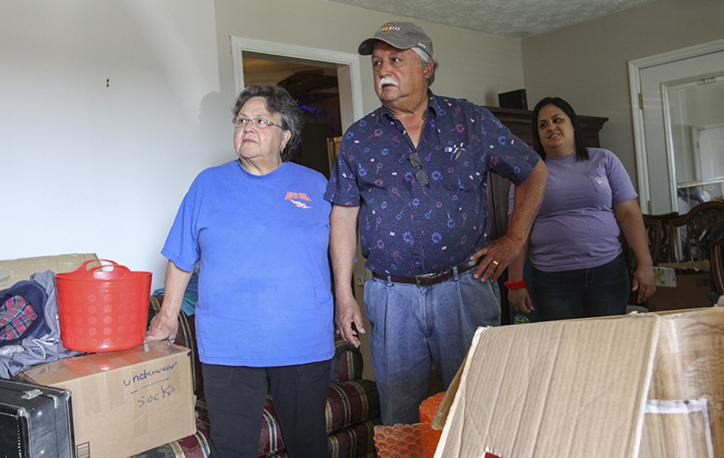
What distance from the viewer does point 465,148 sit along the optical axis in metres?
1.61

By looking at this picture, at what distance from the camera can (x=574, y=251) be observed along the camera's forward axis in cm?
236

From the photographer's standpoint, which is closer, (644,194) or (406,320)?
(406,320)

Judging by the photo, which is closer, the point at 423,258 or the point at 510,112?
the point at 423,258

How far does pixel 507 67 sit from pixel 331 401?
3591 millimetres

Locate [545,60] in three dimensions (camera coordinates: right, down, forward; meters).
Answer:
(1.53, -1.41, 4.90)

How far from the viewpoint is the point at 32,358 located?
1817mm

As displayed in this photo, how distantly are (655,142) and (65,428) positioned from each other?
13.9ft

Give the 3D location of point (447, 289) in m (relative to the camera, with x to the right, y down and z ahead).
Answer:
(0.23, 0.16, 1.58)

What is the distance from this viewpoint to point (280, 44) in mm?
3545

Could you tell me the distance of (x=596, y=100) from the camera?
15.1ft

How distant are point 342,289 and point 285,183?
1.15 feet

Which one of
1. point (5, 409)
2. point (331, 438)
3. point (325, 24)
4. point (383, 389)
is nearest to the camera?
point (5, 409)

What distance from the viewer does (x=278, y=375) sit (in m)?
1.63

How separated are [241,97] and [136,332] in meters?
0.81

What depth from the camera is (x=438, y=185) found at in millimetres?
1583

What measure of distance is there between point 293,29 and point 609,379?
342 centimetres

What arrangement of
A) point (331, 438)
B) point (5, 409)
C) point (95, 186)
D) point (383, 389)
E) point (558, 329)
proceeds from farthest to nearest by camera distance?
point (95, 186)
point (331, 438)
point (383, 389)
point (5, 409)
point (558, 329)

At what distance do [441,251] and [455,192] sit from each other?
6.5 inches

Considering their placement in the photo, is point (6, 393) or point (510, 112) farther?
point (510, 112)

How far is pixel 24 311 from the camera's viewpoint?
1.92m

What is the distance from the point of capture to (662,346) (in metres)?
0.59

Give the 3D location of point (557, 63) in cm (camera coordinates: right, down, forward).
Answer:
(161, -136, 480)
